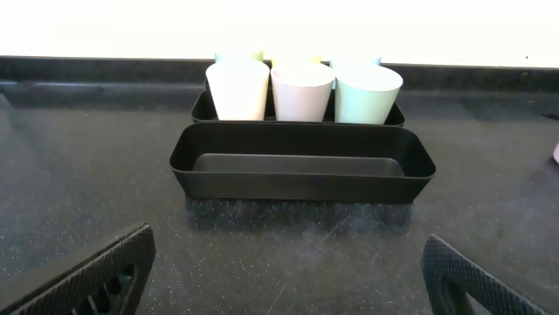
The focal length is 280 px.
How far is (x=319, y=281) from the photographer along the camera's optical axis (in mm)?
228

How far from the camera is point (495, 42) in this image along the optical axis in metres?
0.437

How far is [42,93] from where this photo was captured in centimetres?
48.8

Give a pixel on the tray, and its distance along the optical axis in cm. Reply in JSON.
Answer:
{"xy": [300, 182], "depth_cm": 26.5}

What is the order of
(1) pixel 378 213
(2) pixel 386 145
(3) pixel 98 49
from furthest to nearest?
(3) pixel 98 49 > (2) pixel 386 145 > (1) pixel 378 213

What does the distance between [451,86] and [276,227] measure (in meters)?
0.408

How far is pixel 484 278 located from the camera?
2.59 inches

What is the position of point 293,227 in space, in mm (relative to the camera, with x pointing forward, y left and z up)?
(271, -20, -66)

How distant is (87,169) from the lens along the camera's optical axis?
33.6 cm

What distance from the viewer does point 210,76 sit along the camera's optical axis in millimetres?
342

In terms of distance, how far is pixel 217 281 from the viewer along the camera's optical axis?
0.227 m

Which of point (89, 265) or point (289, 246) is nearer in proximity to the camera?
point (89, 265)

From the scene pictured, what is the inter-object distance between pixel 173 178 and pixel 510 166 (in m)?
0.405

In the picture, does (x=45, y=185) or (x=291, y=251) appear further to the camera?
(x=45, y=185)

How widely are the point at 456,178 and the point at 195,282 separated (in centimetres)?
30.2

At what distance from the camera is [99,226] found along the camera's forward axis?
10.62 inches

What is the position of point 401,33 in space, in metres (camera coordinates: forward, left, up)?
(0.433, -0.197, 0.192)

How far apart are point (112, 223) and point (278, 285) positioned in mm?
171
